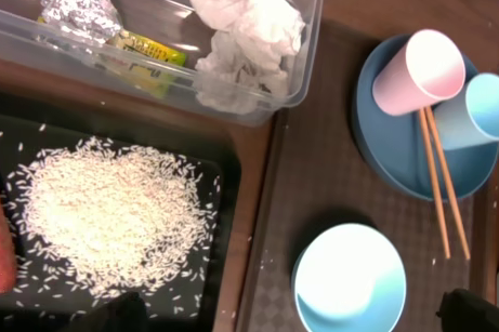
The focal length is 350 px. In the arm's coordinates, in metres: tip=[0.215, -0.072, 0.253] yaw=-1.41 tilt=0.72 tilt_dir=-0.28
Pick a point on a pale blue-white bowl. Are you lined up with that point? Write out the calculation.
Pale blue-white bowl: pixel (350, 280)
Where the gripper would land if lowered straight down: (194, 265)
Gap right in the image ~ 0.163 m
Gap up in the image ~ -0.016 m
Image right, in the arm's axes = (cos(yaw), sin(yaw)) = (cos(-1.41), sin(-1.41)) = (0.160, -0.987)
Image up, in the arm's axes = (-sin(yaw), cos(yaw)) = (0.987, 0.160)
Move = gap right * image right + gap up * image up = 0.163 * (0.160, -0.987) + (-0.016) * (0.987, 0.160) = (0.010, -0.163) m
New position = tip + move = (0.215, -0.072) + (0.010, -0.163) = (0.225, -0.235) m
Distance to move = sqrt(0.010**2 + (-0.163)**2) = 0.163 m
Lined up (within 0.02 m)? 0.163 >= 0.02, so no
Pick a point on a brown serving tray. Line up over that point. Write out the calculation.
Brown serving tray: pixel (324, 191)
Where the gripper would land if lowered straight down: (194, 265)
Gap right in the image ~ 0.134 m
Gap up in the image ~ 0.079 m
Image right, in the arm's axes = (cos(yaw), sin(yaw)) = (cos(-1.41), sin(-1.41)) = (0.160, -0.987)
Image up, in the arm's axes = (-sin(yaw), cos(yaw)) = (0.987, 0.160)
Move = gap right * image right + gap up * image up = 0.134 * (0.160, -0.987) + 0.079 * (0.987, 0.160) = (0.099, -0.120) m
New position = tip + move = (0.215, -0.072) + (0.099, -0.120) = (0.314, -0.192) m
Distance to move = sqrt(0.099**2 + (-0.120)**2) = 0.156 m
Lined up before moving (within 0.02 m)? 0.156 >= 0.02, so no
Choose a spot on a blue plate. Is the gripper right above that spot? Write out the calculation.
Blue plate: pixel (386, 134)
Where the gripper would land if lowered straight down: (194, 265)
Gap right in the image ~ 0.217 m
Gap up in the image ~ 0.155 m
Image right, in the arm's axes = (cos(yaw), sin(yaw)) = (cos(-1.41), sin(-1.41)) = (0.160, -0.987)
Image up, in the arm's axes = (-sin(yaw), cos(yaw)) = (0.987, 0.160)
Move = gap right * image right + gap up * image up = 0.217 * (0.160, -0.987) + 0.155 * (0.987, 0.160) = (0.188, -0.189) m
New position = tip + move = (0.215, -0.072) + (0.188, -0.189) = (0.403, -0.261) m
Distance to move = sqrt(0.188**2 + (-0.189)**2) = 0.267 m
Lined up (within 0.02 m)? 0.267 >= 0.02, so no
